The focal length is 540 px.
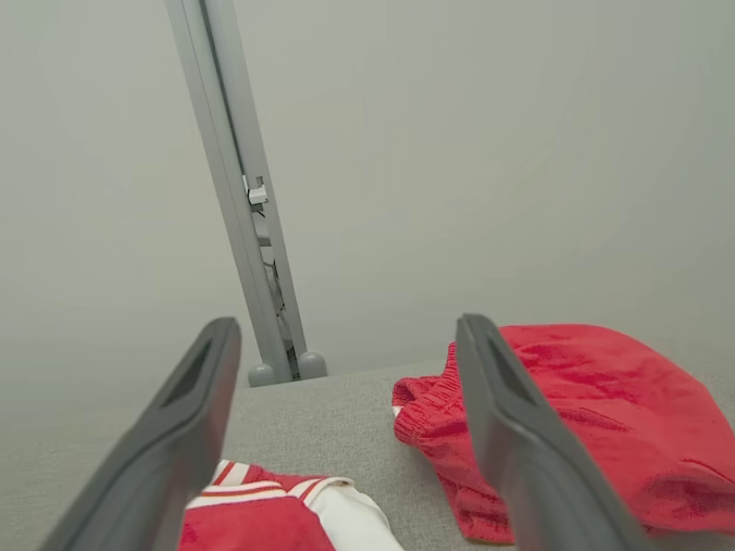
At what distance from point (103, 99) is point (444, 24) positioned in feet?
1.384

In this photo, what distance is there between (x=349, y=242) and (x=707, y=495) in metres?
0.523

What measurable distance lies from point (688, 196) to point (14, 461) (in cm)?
79.9

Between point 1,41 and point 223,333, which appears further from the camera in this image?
point 1,41

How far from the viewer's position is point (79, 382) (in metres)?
0.765

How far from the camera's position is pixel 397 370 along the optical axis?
48.0cm

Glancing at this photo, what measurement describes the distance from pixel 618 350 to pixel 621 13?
0.471 meters

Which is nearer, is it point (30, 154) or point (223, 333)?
point (223, 333)

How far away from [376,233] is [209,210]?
22.3 centimetres

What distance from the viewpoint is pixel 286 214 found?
2.323 feet

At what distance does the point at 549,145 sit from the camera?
2.239 ft

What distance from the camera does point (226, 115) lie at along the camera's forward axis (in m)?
0.657

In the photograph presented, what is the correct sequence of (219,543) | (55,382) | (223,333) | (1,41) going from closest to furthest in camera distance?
(223,333) → (219,543) → (1,41) → (55,382)

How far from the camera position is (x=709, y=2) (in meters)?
0.625

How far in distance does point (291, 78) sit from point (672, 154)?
49.2 cm

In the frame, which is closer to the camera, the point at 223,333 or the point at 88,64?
the point at 223,333

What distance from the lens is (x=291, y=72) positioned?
0.638 meters

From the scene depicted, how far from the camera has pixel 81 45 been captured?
0.604 metres

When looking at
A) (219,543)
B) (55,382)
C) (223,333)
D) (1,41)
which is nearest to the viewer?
(223,333)

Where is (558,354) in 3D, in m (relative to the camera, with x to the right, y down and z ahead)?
(0.123, 0.051, 0.357)

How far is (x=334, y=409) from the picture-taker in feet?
1.386

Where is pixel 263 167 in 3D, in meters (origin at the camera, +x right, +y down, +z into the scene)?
(-0.133, -0.138, 0.682)

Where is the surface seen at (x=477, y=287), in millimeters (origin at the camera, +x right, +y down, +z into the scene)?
(153, 17, 756)
